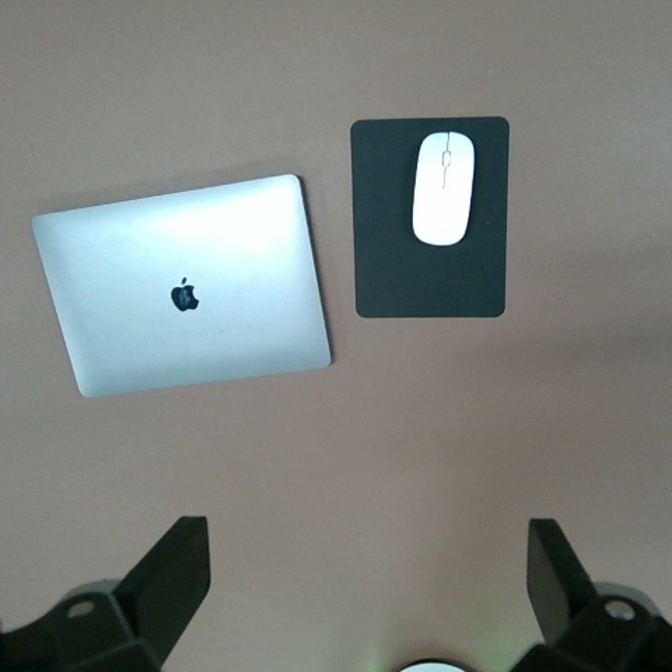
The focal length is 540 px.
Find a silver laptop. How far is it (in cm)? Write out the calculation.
Location: (188, 287)
Endpoints: (56, 312), (314, 269)
Size in the image = √((314 − 56)² + (312 − 269)²) = 262 px
Actual size ≈ 30.4 cm
Distance from the camera = focal length × actual size ÷ size in the image = 540 × 30.4 ÷ 262 = 62.7 cm
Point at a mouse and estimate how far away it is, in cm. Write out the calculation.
Location: (445, 164)
Endpoints: (437, 245), (449, 132)
Size in the image = √((449 − 437)² + (245 − 132)²) = 114 px
Actual size ≈ 11.3 cm
Distance from the camera = focal length × actual size ÷ size in the image = 540 × 11.3 ÷ 114 = 53.5 cm
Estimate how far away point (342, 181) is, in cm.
57.4
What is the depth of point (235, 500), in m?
0.663
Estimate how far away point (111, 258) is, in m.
0.597
